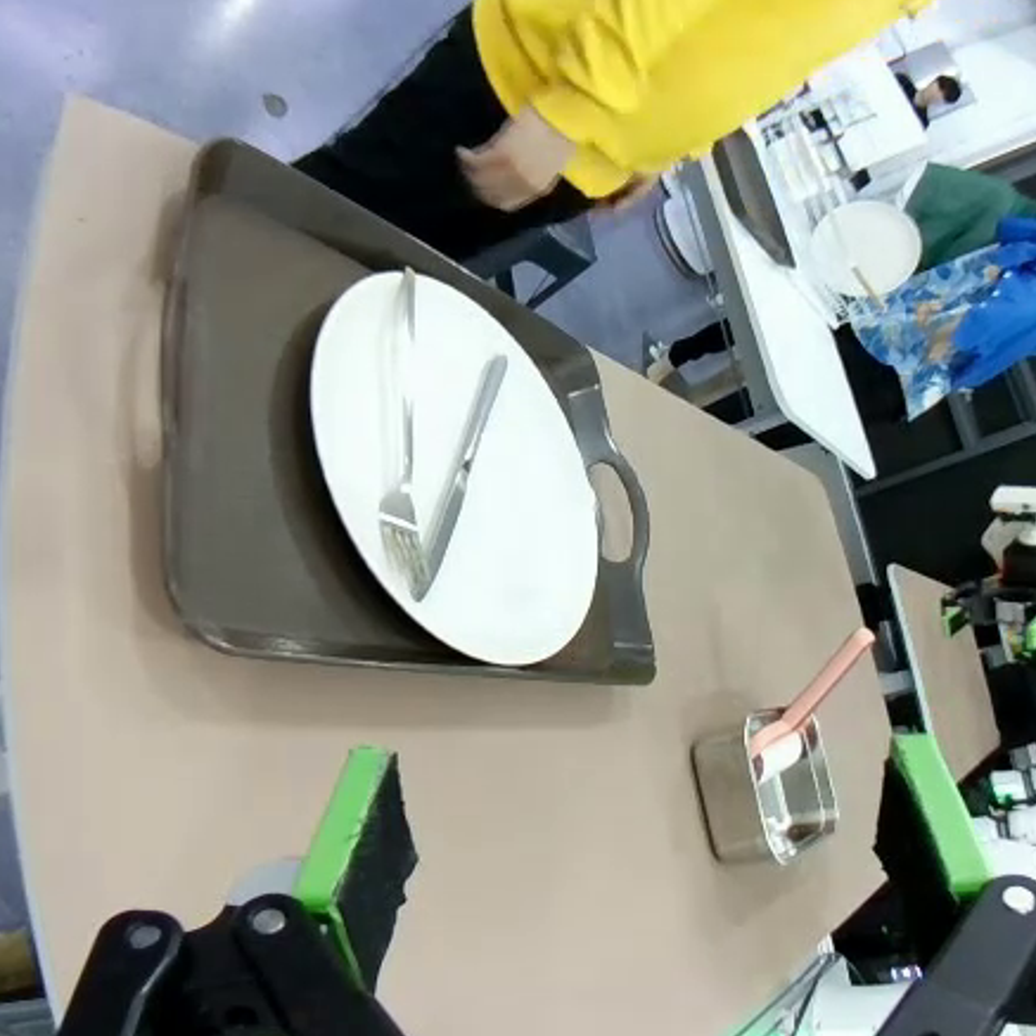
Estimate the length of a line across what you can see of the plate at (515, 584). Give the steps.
Real size: about 25.1 cm
Opposite edges: (360, 283), (547, 657)
Size in pixels = sqrt((547 - 360)^2 + (657 - 283)^2) = 418 px
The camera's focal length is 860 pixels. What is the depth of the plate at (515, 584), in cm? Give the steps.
Depth = focal length * real size / size in pixels = 860 * 25.1 / 418 = 51.6 cm
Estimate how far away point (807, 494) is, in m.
1.238
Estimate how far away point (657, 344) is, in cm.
332.7
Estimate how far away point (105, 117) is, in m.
0.360
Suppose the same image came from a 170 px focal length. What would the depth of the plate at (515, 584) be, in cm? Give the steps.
Depth = focal length * real size / size in pixels = 170 * 25.1 / 418 = 10.2 cm
